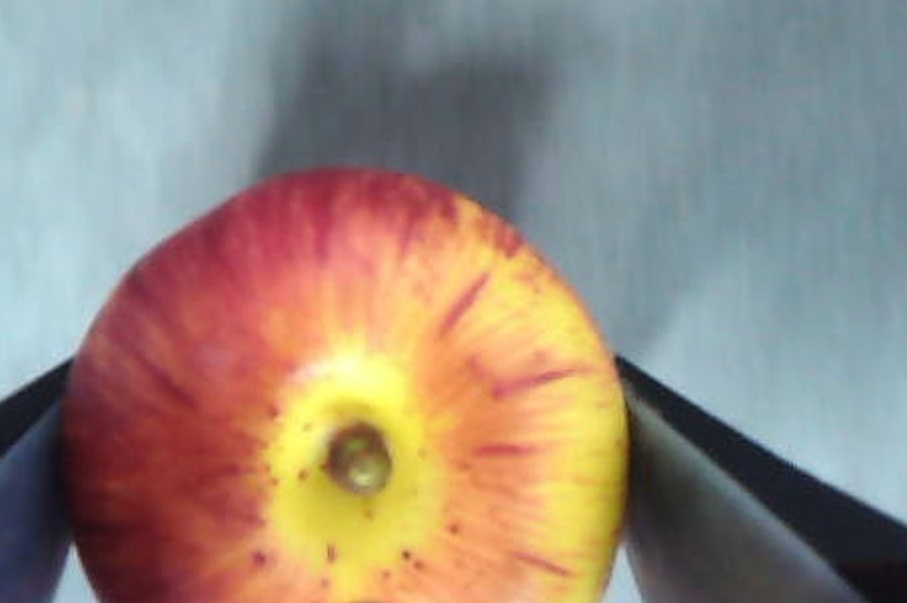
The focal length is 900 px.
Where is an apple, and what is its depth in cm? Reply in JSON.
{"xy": [350, 428], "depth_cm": 9.2}
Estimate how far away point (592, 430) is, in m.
0.10
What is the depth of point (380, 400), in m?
0.09
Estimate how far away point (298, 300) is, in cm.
9.5
